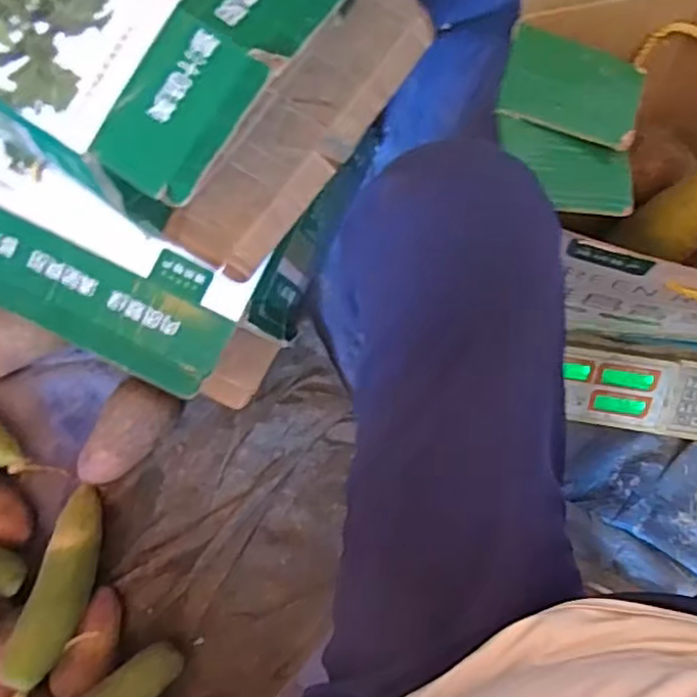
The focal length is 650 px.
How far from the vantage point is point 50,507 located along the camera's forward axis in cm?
80.9

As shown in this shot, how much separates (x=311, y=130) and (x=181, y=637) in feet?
1.880

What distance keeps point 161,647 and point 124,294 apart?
0.392 metres

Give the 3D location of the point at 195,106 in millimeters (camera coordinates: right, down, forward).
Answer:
(-100, -165, 521)

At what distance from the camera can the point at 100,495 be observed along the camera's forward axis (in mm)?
798

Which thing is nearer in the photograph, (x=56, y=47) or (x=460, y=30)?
(x=56, y=47)

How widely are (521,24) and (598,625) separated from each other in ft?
1.238

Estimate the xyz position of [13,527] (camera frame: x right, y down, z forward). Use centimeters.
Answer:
(-36.1, 21.1, 78.1)

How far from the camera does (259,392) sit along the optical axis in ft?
2.597

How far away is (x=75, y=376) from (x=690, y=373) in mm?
709

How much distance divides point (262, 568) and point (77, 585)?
7.43 inches

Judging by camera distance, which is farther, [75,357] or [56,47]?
[75,357]

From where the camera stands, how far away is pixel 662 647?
0.301 meters

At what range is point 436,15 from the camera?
0.814 metres

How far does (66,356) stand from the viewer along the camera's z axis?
849 millimetres

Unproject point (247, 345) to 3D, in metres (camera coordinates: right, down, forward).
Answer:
(-0.108, 0.007, 0.804)

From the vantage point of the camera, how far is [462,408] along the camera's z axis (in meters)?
0.308

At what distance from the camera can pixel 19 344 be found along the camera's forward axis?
0.790 metres

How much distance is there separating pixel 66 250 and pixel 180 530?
12.72 inches

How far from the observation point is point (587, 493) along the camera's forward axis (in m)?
0.699
